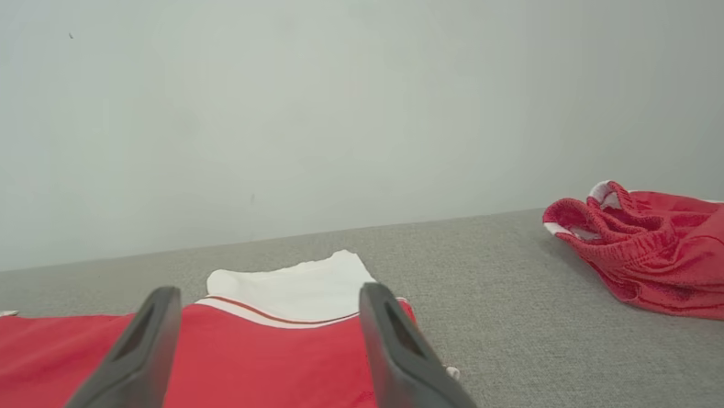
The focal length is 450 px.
- In three-dimensional space, how far apart are the spot at pixel <712, 397> and the spot at pixel <465, 206>?
- Around 16.8 inches, point to point.
- distance the spot at pixel <529, 314> and the spot at pixel <354, 235>
- The distance is about 8.0 inches.
- quick check: the spot at pixel <150, 187> or the spot at pixel <712, 397> closer to cam?
- The spot at pixel <712, 397> is closest.
- Which is nearest the camera out of the spot at pixel <465, 206> and the spot at pixel <529, 314>?
- The spot at pixel <529, 314> is closest.
- Depth of the spot at pixel <354, 235> from the viewer?
- It's 18.6 inches away.
